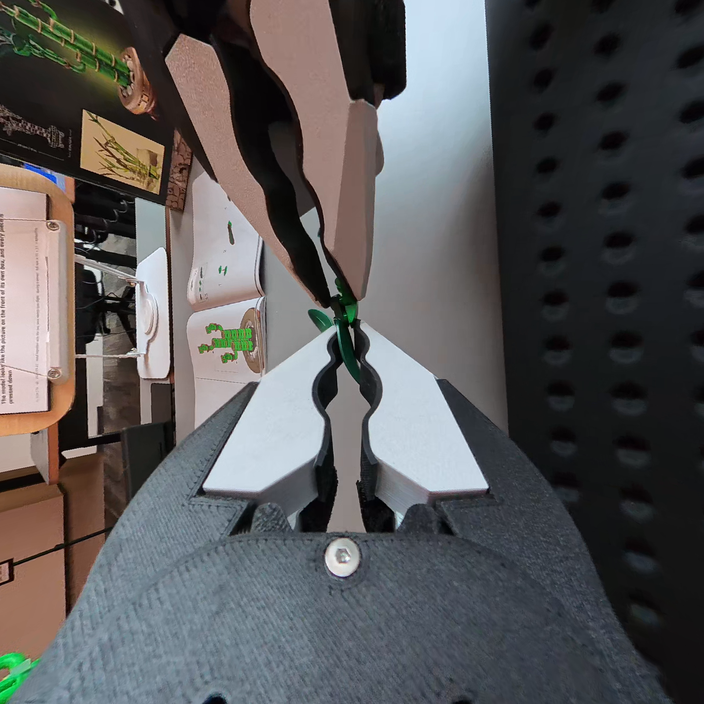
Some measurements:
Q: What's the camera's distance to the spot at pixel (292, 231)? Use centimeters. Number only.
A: 12.0
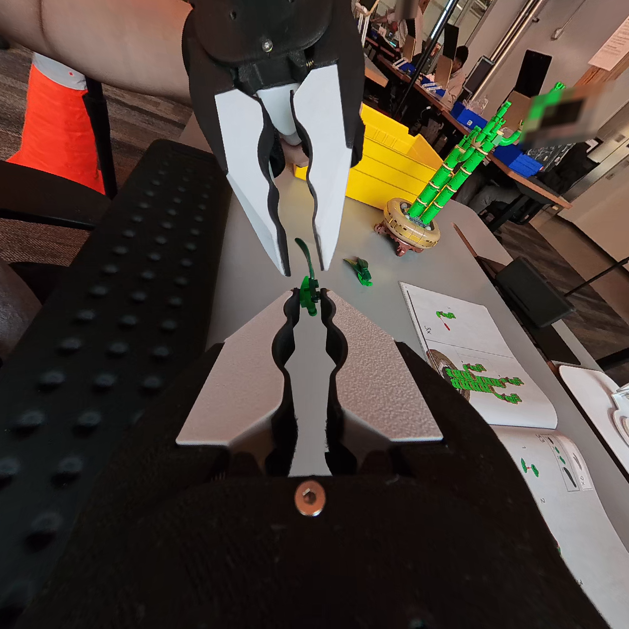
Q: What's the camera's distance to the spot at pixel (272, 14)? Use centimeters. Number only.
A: 13.1
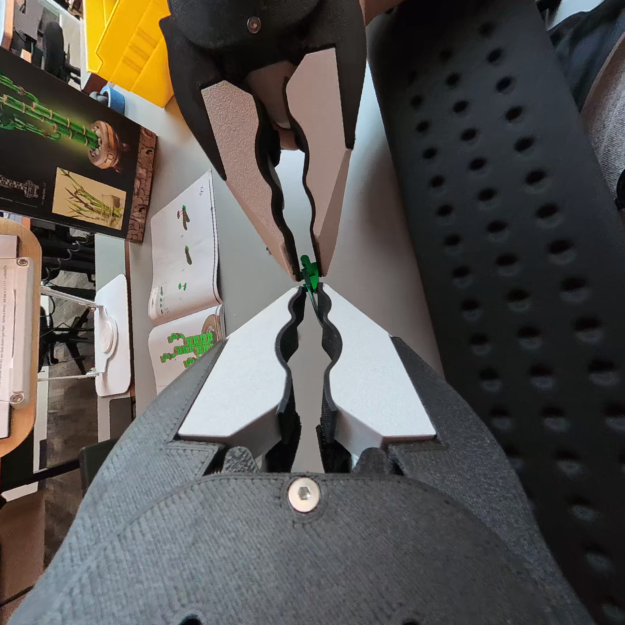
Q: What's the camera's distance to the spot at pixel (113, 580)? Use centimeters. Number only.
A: 4.1
